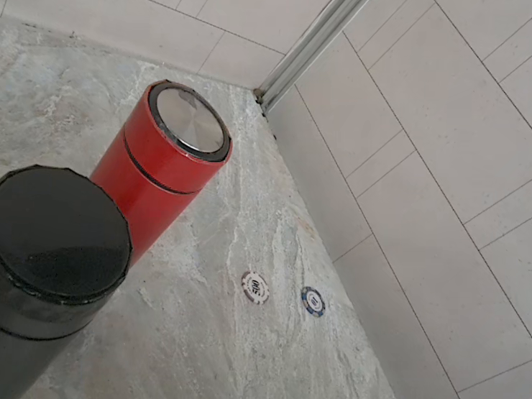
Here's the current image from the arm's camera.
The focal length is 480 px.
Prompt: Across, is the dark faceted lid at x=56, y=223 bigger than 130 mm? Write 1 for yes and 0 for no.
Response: 0

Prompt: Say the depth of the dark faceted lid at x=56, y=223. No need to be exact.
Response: Looking through the camera, the dark faceted lid at x=56, y=223 is about 197 mm away.

